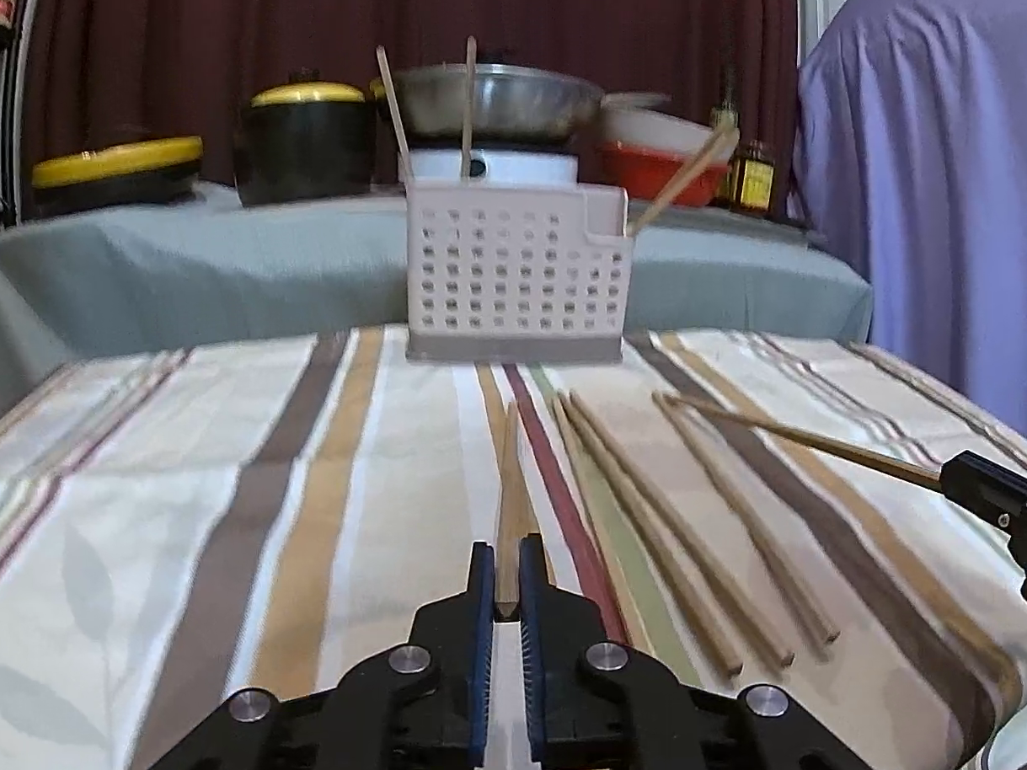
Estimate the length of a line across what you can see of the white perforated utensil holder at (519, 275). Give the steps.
Actual size ≈ 18.1 cm
Opposite edges: (407, 270), (630, 277)
Size in pixels = √((630 - 407)² + (277 - 270)²) = 223 px
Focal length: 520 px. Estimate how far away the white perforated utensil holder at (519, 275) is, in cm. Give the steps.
Depth = focal length × actual size / size in pixels = 520 × 18.1 / 223 = 42.2 cm
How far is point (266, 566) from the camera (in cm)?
19.7
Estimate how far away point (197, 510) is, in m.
0.22
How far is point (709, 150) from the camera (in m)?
0.33
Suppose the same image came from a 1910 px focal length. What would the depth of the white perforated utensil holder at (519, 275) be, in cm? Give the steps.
Depth = focal length × actual size / size in pixels = 1910 × 18.1 / 223 = 155.0 cm
